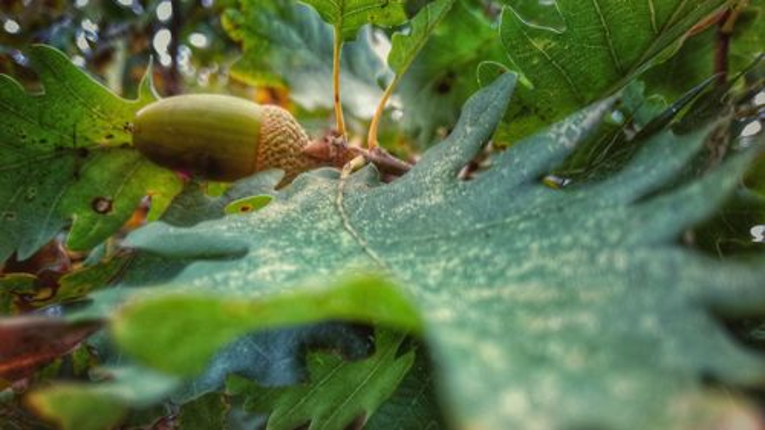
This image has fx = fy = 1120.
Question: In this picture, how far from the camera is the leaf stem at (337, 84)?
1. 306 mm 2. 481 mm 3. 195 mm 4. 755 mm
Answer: 3.

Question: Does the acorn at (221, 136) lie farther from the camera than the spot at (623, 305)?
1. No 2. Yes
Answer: 2.

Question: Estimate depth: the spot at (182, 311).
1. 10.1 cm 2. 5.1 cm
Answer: 1.

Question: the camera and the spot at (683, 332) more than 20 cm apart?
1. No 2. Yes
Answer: 1.

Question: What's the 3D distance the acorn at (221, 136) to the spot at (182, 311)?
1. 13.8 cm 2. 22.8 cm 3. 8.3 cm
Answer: 3.

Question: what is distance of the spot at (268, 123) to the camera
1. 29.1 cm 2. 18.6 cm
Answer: 2.

